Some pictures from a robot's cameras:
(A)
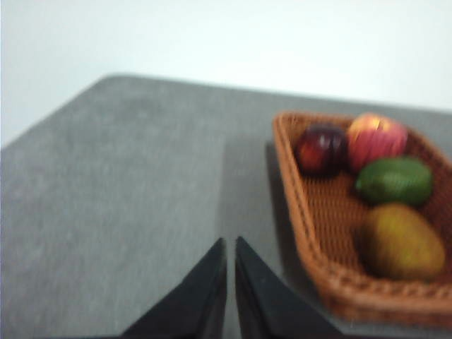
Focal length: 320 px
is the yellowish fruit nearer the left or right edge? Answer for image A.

right

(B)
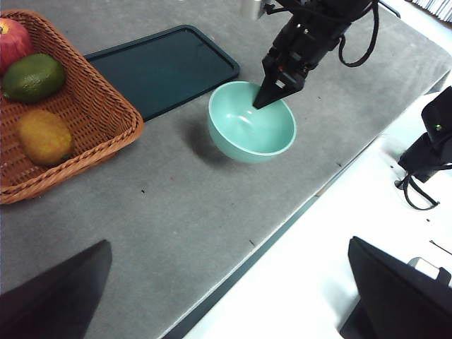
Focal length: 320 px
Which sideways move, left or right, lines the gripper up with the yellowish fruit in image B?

left

